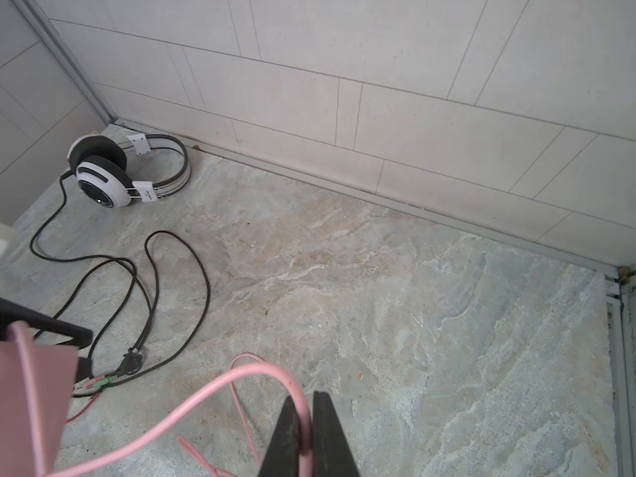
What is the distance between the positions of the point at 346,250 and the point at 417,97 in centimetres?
25.1

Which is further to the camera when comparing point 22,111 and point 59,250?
point 22,111

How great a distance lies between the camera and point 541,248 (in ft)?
1.68

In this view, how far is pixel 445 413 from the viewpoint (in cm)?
37.9

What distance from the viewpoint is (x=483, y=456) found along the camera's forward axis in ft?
1.16

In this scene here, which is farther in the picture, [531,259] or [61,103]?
[61,103]

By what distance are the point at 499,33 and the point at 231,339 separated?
516 mm

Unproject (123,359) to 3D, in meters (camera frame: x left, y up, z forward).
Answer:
(0.321, -0.186, 0.414)

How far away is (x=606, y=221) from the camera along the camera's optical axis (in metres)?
0.45

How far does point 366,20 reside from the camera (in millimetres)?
361

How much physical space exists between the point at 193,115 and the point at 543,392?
2.656ft

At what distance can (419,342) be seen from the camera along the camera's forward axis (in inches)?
16.77

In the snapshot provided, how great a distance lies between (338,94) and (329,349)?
387 millimetres

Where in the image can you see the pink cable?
[194,398]

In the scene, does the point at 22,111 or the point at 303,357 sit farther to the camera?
the point at 22,111

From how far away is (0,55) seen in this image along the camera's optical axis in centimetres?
52.4

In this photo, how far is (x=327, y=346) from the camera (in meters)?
0.42

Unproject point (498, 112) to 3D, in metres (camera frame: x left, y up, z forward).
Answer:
(-0.243, 0.158, 0.387)
